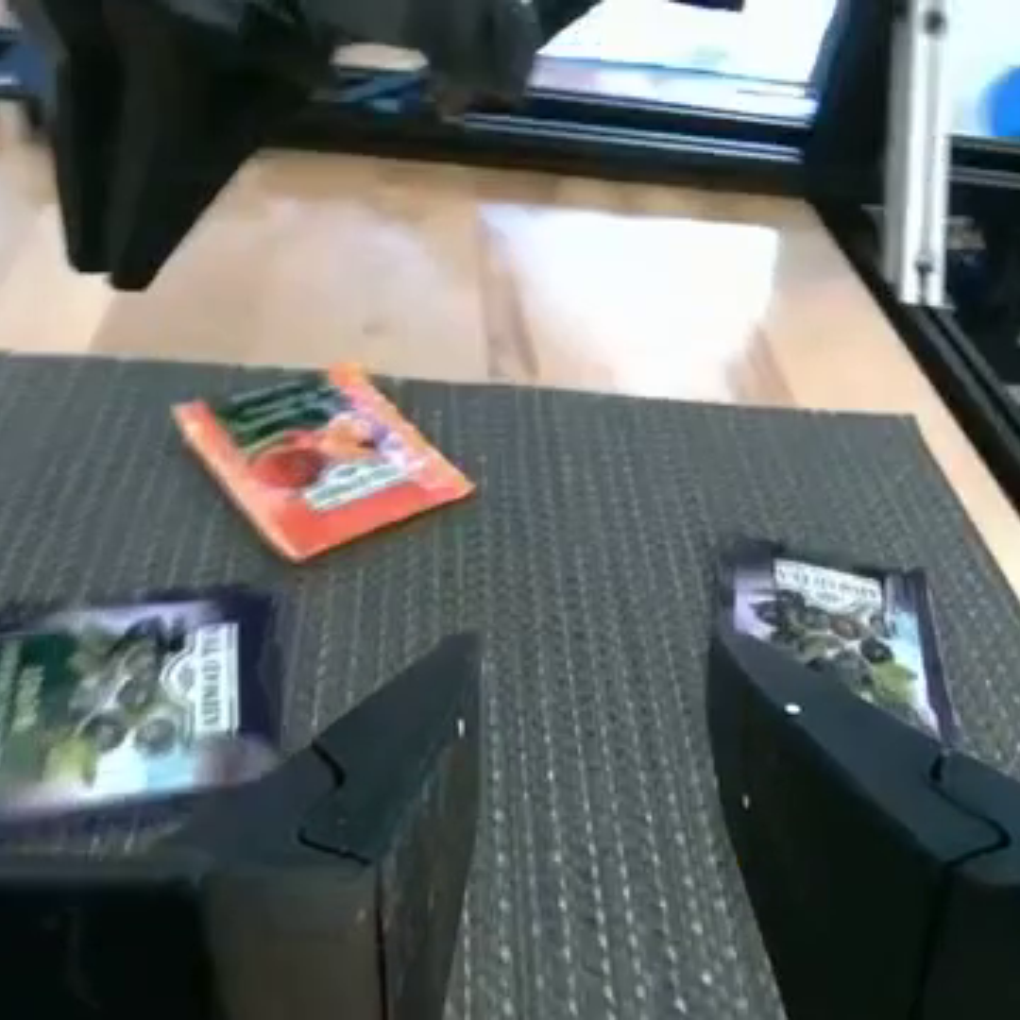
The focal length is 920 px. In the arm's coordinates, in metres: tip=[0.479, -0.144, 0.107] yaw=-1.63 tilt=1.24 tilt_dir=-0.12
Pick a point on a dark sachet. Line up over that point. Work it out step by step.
Dark sachet: at (834, 610)
Spot straight below the gripper: below the picture
Error right in the picture ~ 0.097 m
Error up in the picture ~ 0.119 m
Picture right, in the arm's axes = (cos(yaw), sin(yaw)) = (cos(-1.63), sin(-1.63)) = (-0.059, -0.998)
Picture up, in the arm's axes = (-sin(yaw), cos(yaw)) = (0.998, -0.059)
Move = error right * picture right + error up * picture up = 0.097 * (-0.059, -0.998) + 0.119 * (0.998, -0.059) = (0.113, -0.104) m
Target = tip + move = (0.479, -0.144) + (0.113, -0.104) = (0.592, -0.248) m
Length of the move = sqrt(0.113**2 + (-0.104)**2) = 0.154 m
Lined up already (within 0.02 m)? 0.154 >= 0.02, so no
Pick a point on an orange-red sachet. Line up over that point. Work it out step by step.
Orange-red sachet: at (324, 466)
Spot straight below the gripper: below the picture
Error right in the picture ~ -0.057 m
Error up in the picture ~ 0.157 m
Picture right, in the arm's axes = (cos(yaw), sin(yaw)) = (cos(-1.63), sin(-1.63)) = (-0.059, -0.998)
Picture up, in the arm's axes = (-sin(yaw), cos(yaw)) = (0.998, -0.059)
Move = error right * picture right + error up * picture up = -0.057 * (-0.059, -0.998) + 0.157 * (0.998, -0.059) = (0.160, 0.048) m
Target = tip + move = (0.479, -0.144) + (0.160, 0.048) = (0.639, -0.096) m
Length of the move = sqrt(0.160**2 + 0.048**2) = 0.167 m
Lined up already (within 0.02 m)? 0.167 >= 0.02, so no
